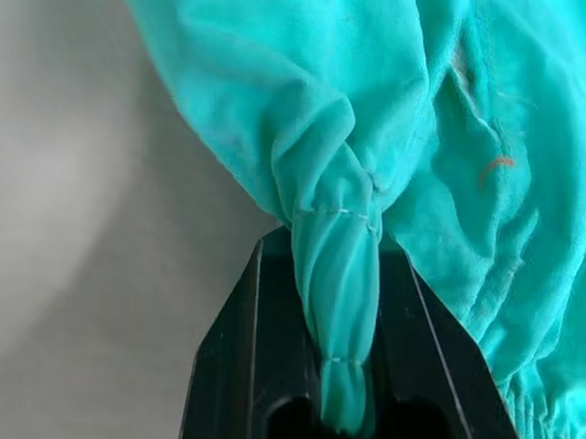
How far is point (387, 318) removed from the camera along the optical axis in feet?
0.21

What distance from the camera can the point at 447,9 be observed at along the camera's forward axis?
0.10m

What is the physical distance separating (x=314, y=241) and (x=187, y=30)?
0.04m

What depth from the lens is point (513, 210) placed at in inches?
4.58

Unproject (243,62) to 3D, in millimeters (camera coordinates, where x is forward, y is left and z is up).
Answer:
(76, 8, 25)

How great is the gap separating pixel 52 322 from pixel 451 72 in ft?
0.31

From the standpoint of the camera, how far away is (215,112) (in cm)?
7.9

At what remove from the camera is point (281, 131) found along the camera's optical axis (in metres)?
0.07

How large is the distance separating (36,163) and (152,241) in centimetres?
2.5

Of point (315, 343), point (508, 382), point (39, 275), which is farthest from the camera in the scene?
point (508, 382)

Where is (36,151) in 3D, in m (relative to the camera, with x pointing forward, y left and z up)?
(0.089, 0.047, 0.013)

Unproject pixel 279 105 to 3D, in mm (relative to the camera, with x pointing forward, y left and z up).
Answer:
(76, 2, 18)

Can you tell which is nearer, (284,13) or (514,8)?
(284,13)

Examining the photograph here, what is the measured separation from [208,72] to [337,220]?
0.105 feet

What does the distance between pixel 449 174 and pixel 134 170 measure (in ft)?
0.21

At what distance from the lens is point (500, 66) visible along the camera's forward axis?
115mm

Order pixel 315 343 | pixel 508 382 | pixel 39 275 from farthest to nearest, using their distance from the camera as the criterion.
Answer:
pixel 508 382
pixel 39 275
pixel 315 343

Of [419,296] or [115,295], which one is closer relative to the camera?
[419,296]

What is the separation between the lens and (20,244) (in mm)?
88

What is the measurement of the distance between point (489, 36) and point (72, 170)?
97 mm

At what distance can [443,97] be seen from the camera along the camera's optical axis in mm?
105

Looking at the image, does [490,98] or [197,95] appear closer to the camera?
[197,95]

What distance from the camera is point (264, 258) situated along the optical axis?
7.0cm
